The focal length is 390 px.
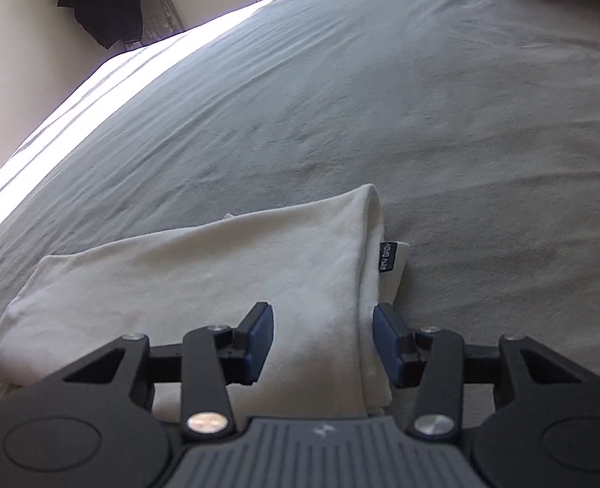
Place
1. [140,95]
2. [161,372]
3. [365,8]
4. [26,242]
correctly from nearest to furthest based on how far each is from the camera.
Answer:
[161,372], [26,242], [365,8], [140,95]

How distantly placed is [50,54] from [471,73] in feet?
7.732

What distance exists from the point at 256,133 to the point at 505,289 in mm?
311

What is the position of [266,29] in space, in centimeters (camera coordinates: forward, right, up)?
(76.2, -7.9, 47.2)

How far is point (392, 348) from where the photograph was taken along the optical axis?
0.098 meters

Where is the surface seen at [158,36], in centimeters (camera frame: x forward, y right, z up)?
(217.6, -96.0, 135.1)

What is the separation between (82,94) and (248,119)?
1158 mm

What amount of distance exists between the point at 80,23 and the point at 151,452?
258.3 cm

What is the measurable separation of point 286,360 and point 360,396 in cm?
3.3

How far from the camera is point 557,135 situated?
234 millimetres

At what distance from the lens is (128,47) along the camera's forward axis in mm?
2056

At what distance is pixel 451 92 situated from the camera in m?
0.327

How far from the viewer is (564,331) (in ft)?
0.502

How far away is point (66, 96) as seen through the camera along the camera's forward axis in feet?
6.095

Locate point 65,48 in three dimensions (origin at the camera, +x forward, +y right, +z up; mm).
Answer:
(1813, -1460, 1154)

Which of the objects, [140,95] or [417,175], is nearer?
[417,175]

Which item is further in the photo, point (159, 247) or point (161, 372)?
point (159, 247)

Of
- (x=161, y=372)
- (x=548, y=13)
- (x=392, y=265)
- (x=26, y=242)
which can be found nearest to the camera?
(x=161, y=372)

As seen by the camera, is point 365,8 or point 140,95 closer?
point 365,8

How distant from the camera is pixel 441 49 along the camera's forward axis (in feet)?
1.302

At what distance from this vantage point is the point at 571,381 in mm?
63

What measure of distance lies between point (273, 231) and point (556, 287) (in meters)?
0.179

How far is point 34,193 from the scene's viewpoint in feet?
2.061
